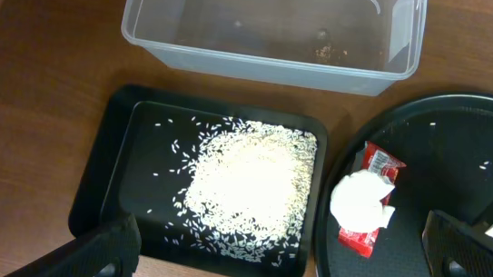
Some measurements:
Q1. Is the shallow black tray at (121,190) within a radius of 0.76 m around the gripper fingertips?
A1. yes

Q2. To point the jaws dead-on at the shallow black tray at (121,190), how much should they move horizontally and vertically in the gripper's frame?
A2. 0.207 m left, 0.168 m down

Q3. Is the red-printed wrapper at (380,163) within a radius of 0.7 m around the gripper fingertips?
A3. yes

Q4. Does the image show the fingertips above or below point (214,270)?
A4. above

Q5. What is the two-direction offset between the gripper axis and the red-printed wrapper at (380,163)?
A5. 0.115 m right, 0.124 m down

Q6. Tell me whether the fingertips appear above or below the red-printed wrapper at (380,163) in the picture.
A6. below

